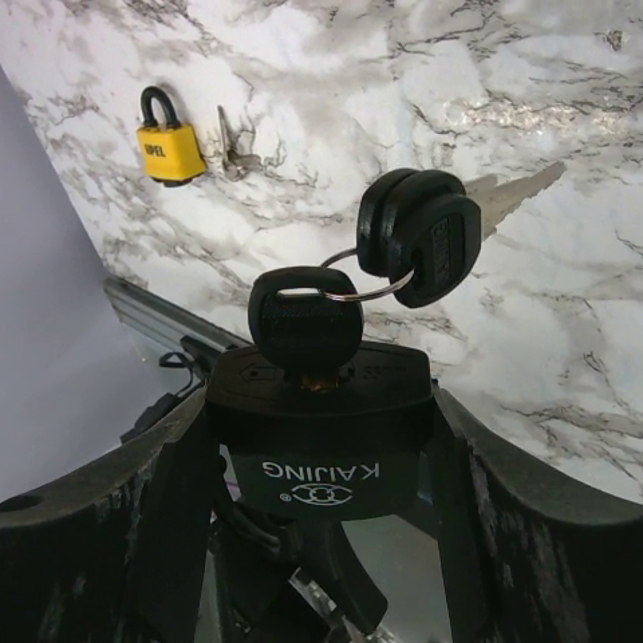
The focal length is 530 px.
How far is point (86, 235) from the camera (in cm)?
70.5
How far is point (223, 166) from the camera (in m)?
0.38
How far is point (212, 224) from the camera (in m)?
0.45
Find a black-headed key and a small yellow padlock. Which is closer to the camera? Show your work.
Black-headed key: pixel (307, 334), depth ~ 12.6 cm
Small yellow padlock: pixel (173, 160), depth ~ 37.9 cm
Comparison: 12.6 < 37.9
Closer: black-headed key
